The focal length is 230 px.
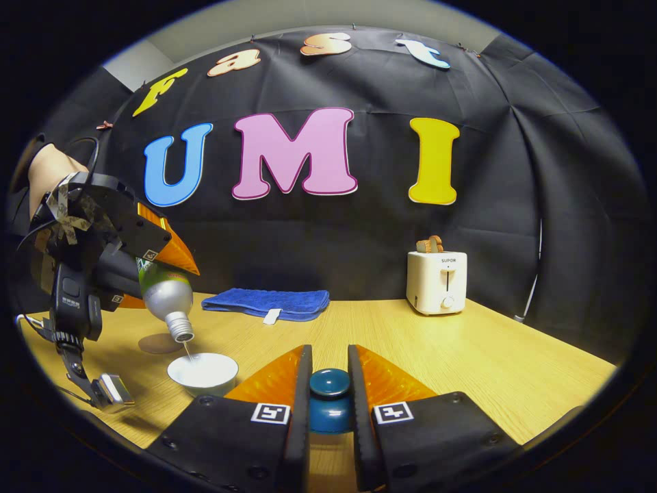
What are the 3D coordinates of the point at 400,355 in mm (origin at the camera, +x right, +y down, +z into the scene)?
(120, 203, 309)

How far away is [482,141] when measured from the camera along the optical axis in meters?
0.533

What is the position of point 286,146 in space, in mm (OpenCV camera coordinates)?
(-133, -361, 621)

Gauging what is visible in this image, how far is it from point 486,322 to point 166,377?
62.0 cm

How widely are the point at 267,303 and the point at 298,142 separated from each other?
0.562 m

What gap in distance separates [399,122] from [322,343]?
0.723 meters

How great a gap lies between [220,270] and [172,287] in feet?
1.833

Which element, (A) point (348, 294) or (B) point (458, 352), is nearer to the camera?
(B) point (458, 352)

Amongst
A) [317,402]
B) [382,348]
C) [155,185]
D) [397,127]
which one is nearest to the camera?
[317,402]

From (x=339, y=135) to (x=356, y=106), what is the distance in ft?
0.496

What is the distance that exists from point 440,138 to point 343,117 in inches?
12.58

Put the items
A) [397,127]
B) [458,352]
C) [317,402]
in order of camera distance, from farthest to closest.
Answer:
[397,127] > [458,352] > [317,402]

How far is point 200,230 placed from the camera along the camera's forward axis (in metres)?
0.691

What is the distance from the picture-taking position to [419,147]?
58.1 cm

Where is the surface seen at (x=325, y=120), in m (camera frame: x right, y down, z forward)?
(-0.010, -0.460, 0.597)

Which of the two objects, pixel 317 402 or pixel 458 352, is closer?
pixel 317 402

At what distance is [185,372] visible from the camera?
16.2cm

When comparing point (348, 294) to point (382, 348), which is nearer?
point (382, 348)

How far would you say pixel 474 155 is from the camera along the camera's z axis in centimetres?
55.1

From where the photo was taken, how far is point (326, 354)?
328 millimetres

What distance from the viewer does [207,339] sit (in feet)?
1.147

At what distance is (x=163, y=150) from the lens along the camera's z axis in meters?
0.627

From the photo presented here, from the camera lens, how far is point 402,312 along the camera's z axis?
0.547 metres
